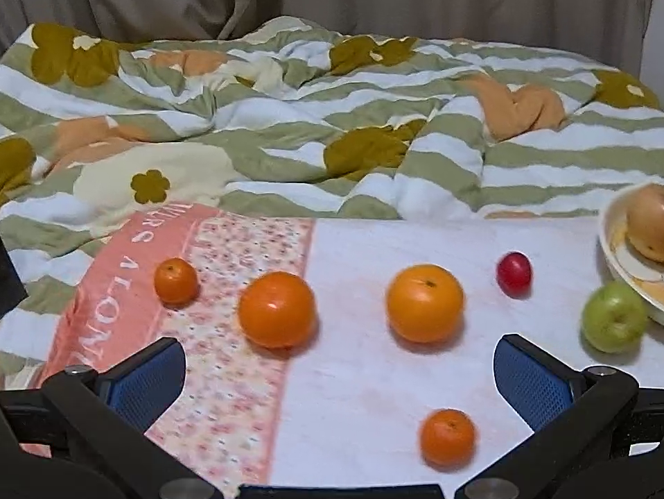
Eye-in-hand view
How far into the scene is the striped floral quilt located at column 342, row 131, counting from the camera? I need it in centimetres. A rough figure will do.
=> Around 97 centimetres.
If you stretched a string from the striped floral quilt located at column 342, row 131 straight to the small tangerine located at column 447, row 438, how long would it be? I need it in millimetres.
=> Around 750 millimetres.
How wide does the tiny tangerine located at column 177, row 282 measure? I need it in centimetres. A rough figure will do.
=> Around 4 centimetres.
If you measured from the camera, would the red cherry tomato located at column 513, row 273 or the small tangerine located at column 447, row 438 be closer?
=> The small tangerine.
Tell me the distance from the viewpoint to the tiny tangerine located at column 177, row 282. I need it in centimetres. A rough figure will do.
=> Around 40 centimetres.
